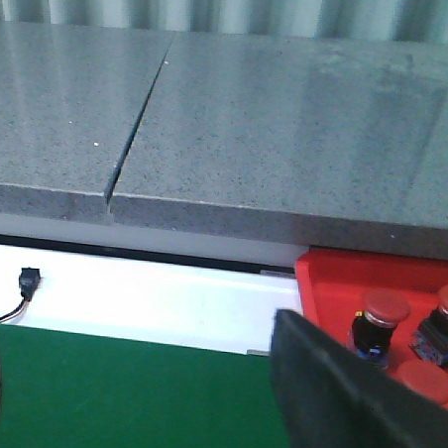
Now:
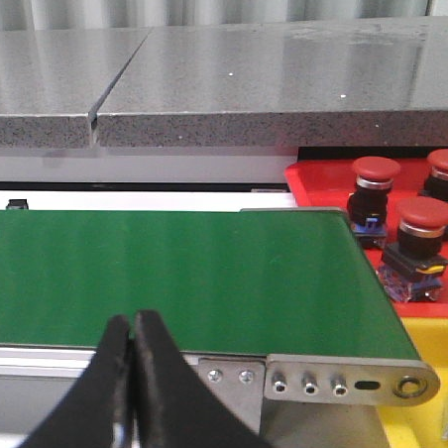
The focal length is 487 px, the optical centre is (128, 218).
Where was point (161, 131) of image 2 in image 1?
[175, 216]
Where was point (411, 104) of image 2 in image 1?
[430, 217]
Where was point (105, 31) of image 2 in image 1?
[125, 34]
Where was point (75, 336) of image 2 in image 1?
out of view
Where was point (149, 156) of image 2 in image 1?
[161, 231]
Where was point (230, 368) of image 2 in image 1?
out of view
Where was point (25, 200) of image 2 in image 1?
[37, 270]
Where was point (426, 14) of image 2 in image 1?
out of view
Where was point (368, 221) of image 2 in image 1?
[371, 351]
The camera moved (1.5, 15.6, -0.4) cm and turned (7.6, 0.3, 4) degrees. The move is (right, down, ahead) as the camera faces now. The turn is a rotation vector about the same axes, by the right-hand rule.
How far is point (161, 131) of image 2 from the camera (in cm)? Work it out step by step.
Match in image 1: (175, 216)
Lens distortion: small
Corrected for the turn = (175, 216) rotated by (-7.6, -0.3, -4) degrees = (175, 278)
Disparity in y = 278 - 131 = 147 px
Pixels from centre = 278 - 218 = 60 px
Depth = (focal length * move down - pixels from centre * move ahead) / disparity = (487 * 15.6 - 60 * (-0.4)) / 147 = (7597.2 - (-24)) / 147 = 7621.2 / 147 = 51.8 cm
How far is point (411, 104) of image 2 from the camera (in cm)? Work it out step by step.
Match in image 1: (430, 217)
Lens distortion: small
Corrected for the turn = (430, 217) rotated by (-7.6, -0.3, -4) degrees = (430, 261)
Disparity in y = 261 - 104 = 157 px
Pixels from centre = 261 - 218 = 43 px
Depth = (focal length * move down - pixels from centre * move ahead) / disparity = (487 * 15.6 - 43 * (-0.4)) / 157 = (7597.2 - (-17.2)) / 157 = 7614.4 / 157 = 48.5 cm
